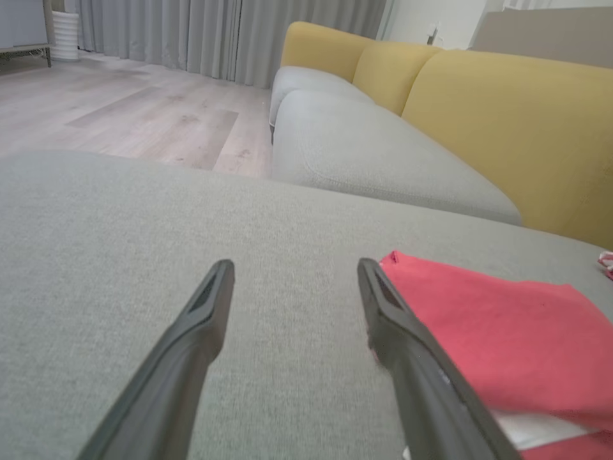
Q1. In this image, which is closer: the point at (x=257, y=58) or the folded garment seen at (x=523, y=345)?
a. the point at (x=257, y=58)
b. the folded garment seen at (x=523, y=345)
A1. b

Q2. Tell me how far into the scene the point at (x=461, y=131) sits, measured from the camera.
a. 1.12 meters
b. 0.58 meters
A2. a

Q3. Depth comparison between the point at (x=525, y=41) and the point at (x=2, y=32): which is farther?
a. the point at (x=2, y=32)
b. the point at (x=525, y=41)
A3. a

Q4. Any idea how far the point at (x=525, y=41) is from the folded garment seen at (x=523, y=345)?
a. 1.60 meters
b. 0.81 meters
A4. a

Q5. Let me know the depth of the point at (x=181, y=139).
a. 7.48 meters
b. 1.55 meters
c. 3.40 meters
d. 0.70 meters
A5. b

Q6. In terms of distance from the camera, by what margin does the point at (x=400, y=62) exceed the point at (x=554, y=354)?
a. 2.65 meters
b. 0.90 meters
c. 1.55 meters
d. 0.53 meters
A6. c

